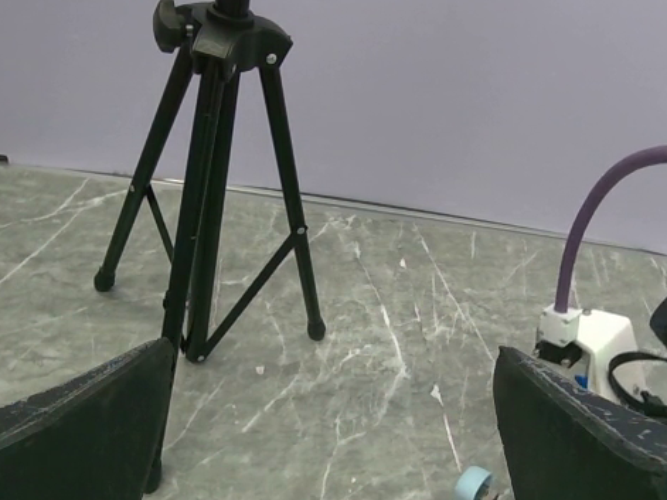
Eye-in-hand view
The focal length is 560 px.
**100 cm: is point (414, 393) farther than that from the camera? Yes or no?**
no

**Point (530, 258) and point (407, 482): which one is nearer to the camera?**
point (407, 482)

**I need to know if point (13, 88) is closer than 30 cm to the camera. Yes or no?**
no

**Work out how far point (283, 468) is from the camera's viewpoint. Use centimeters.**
44.9

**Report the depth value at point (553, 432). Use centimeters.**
10.1

